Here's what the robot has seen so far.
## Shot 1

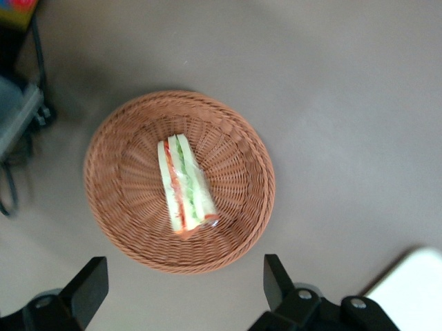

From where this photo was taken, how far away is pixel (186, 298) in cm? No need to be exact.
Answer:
52 cm
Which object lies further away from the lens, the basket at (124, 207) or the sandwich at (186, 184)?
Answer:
the basket
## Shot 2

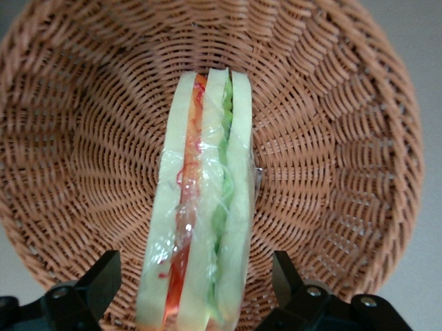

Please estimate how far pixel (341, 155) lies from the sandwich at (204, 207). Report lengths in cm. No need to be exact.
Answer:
12 cm
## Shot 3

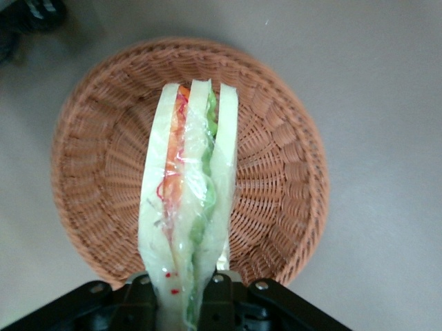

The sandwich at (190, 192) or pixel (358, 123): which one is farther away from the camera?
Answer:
pixel (358, 123)
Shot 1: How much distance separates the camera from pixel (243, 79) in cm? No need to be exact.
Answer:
41 cm
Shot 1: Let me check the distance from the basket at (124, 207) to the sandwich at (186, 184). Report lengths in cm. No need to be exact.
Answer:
15 cm
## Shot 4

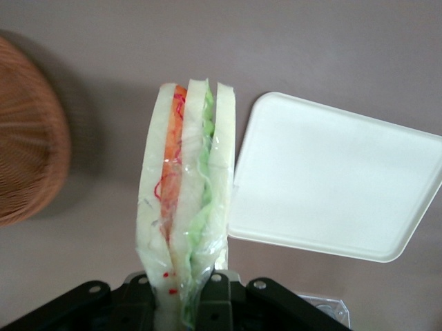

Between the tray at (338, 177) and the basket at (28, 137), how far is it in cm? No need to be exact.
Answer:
50 cm
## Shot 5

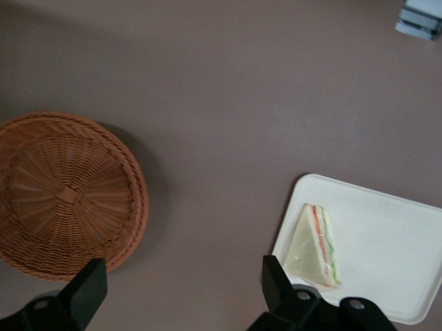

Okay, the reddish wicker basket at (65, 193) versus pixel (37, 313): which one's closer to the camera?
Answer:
pixel (37, 313)
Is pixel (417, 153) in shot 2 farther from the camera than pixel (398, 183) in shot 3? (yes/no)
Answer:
no
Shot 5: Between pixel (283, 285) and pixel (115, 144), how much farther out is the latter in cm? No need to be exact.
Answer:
32 cm
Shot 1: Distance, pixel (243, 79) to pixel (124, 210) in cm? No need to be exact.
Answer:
29 cm
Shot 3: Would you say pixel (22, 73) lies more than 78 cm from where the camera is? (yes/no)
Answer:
no
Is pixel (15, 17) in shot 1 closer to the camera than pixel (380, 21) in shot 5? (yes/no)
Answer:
yes
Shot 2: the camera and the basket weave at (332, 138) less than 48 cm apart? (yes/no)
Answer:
yes
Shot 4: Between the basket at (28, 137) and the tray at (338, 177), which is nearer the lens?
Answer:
the basket
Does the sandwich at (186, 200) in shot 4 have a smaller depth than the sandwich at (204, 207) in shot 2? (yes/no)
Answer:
yes
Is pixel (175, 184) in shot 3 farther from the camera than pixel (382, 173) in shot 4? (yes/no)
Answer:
no
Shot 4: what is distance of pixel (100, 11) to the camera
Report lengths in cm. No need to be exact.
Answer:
36 cm
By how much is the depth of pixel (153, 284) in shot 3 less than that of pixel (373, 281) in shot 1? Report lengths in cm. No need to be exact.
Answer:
38 cm
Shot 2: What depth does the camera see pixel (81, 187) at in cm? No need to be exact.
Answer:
23 cm
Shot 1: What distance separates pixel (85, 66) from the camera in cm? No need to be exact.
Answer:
42 cm
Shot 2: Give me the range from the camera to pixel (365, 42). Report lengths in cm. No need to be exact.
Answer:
15 cm
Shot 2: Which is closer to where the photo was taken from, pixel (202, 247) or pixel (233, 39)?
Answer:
pixel (202, 247)
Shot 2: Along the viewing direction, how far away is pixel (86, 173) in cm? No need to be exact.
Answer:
23 cm
